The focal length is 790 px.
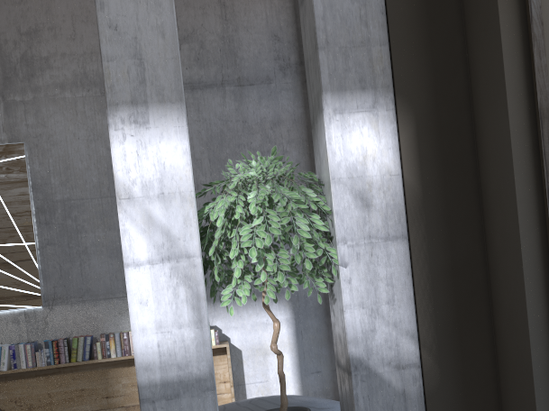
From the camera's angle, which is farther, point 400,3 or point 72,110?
point 72,110

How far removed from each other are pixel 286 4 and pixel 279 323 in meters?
4.20

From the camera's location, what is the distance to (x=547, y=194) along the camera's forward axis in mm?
3886

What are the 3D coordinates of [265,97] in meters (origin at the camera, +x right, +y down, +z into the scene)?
(-0.08, -1.04, 7.83)

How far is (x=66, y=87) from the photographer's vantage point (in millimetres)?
7660

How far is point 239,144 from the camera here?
7768 mm

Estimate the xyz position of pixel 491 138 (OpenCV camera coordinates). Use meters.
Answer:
(1.17, -0.36, 4.21)

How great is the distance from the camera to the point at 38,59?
25.1 feet

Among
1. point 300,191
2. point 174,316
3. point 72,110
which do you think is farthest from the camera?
point 72,110

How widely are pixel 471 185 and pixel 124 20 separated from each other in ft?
6.82

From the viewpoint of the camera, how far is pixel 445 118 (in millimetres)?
4452

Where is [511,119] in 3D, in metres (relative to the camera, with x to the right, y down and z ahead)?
(1.20, -0.44, 3.96)

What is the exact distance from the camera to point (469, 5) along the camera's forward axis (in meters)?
4.39

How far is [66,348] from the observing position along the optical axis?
23.7 feet

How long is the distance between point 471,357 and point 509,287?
52 cm

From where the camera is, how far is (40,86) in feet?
25.1

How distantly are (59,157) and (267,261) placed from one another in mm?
3948

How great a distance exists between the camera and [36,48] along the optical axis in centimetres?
766

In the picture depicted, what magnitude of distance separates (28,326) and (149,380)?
3.64 meters

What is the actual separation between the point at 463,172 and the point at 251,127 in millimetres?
3635

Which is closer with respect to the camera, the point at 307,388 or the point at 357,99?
the point at 357,99

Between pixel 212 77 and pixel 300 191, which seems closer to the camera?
pixel 300 191

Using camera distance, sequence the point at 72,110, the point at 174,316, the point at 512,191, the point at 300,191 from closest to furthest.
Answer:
1. the point at 512,191
2. the point at 174,316
3. the point at 300,191
4. the point at 72,110
